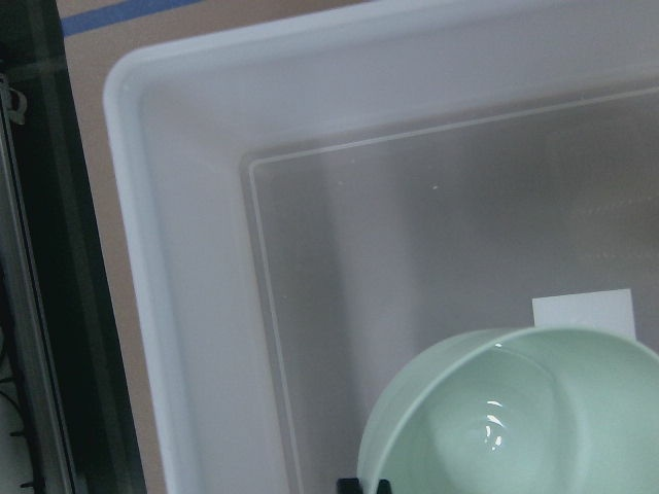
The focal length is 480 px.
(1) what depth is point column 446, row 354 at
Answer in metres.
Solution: Around 0.195m.
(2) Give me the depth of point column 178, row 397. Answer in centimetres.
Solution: Around 14.7cm.
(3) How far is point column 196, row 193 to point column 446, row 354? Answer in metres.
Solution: Around 0.129m.
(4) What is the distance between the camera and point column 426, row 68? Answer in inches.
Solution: Around 8.0in.
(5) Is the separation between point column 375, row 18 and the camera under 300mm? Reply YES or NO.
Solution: YES.
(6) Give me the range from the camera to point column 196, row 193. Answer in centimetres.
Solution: Around 21.5cm.
